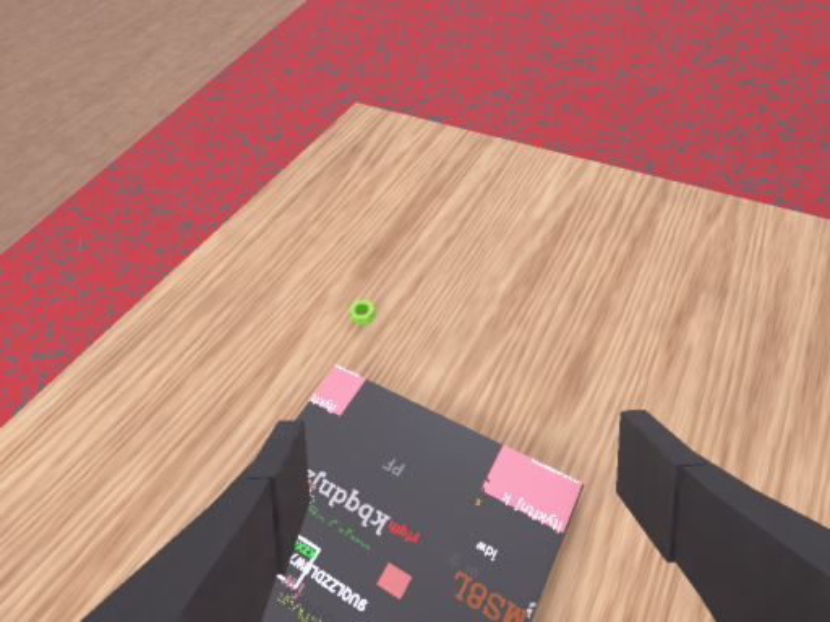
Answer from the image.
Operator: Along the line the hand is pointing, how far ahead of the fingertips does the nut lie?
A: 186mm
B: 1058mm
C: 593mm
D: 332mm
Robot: A
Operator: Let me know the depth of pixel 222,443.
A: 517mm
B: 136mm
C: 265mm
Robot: C
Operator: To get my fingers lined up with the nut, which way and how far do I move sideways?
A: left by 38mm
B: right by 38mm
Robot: A
